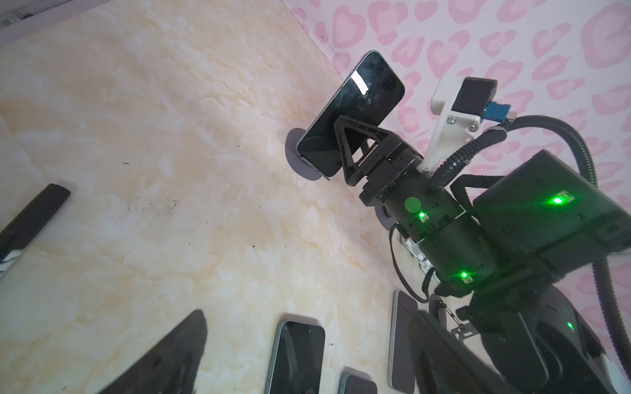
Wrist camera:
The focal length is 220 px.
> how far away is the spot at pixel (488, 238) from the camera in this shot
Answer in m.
0.178 meters
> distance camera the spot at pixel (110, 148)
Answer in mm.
205 millimeters
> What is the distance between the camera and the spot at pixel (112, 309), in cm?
18.0 centimeters
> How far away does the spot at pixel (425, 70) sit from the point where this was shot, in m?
0.477 meters
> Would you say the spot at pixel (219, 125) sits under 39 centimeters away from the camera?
yes
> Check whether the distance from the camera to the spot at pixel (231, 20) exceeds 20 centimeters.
yes
